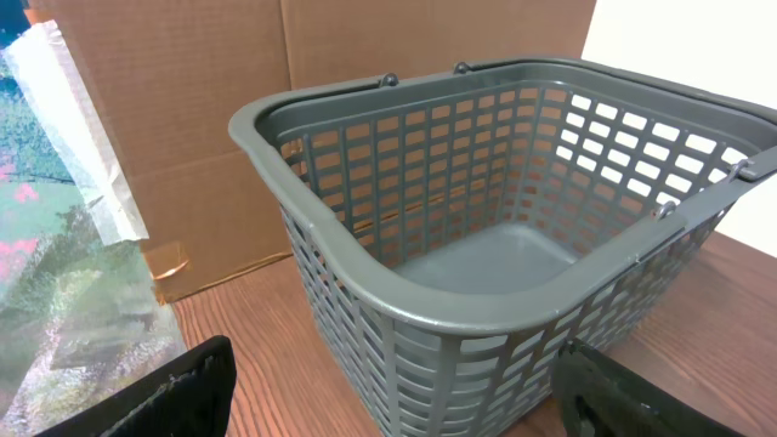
[request] Estimate how much forward motion is left before the fingertips come level with the cardboard box at [179, 60]. Answer in centimetres. Just the number.
[reply] 34.3
[request] Distance of the grey basket at [470, 182] from the gripper fingertips (centimetres)? Just the number.
[reply] 44.9
[request] How far sideways must you move the gripper to be aligned with the cardboard box at [179, 60] (centimetres)? Just the number. Count left as positive.
[reply] 21.0
[request] On the wrist camera, does the arm need to shift up or down to be pointed dead at the cardboard box at [179, 60]?
[reply] up
